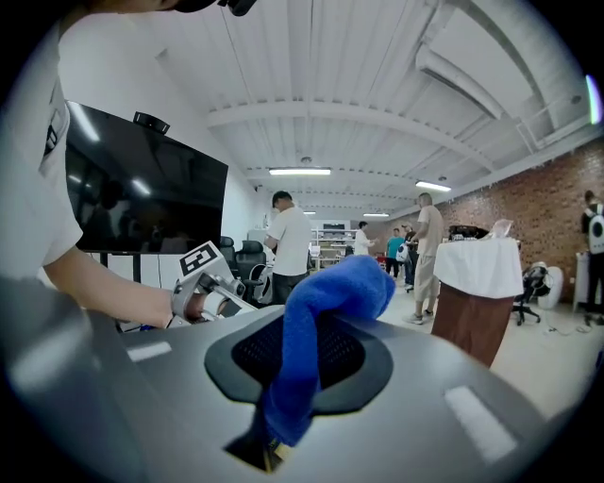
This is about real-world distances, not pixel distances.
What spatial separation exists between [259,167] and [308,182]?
145.4 centimetres

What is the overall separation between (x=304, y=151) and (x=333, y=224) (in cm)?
283.8

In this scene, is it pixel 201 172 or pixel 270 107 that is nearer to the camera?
pixel 201 172

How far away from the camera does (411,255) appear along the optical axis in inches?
105.30

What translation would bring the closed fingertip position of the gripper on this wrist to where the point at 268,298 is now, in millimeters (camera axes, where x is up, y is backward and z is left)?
(-616, -1339, 370)

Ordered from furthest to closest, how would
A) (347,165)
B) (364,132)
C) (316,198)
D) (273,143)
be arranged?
1. (316,198)
2. (347,165)
3. (273,143)
4. (364,132)

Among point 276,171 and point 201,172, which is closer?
point 201,172

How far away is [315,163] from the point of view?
301.1 centimetres

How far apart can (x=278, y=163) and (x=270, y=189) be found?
4.842 ft

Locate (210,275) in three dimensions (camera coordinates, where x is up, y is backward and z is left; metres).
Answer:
(-0.048, -0.155, 0.114)

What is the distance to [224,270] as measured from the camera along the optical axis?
17.9 centimetres

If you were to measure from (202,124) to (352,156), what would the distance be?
2.741m

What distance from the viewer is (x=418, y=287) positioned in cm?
162.1

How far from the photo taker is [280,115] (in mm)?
1515

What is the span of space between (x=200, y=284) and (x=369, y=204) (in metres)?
5.427

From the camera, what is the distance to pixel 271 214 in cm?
480.8

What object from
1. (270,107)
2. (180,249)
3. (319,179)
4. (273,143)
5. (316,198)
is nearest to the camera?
(180,249)

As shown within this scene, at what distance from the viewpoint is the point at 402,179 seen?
3.320m

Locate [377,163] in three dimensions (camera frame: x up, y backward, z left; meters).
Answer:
(1.683, -2.833, -1.688)

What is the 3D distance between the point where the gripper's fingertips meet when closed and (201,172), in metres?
1.127

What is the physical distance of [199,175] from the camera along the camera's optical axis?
2.668 feet

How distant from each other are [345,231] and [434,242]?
3266 mm

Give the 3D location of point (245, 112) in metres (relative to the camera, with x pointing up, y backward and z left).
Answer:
(1.667, -1.463, 0.769)

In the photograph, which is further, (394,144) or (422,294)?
(394,144)

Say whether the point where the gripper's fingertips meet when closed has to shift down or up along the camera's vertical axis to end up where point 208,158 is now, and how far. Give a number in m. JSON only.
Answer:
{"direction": "up", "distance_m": 0.637}

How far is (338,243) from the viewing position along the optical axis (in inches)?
190.03

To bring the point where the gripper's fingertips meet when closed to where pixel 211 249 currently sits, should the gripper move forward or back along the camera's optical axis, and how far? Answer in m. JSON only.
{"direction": "forward", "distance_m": 0.078}
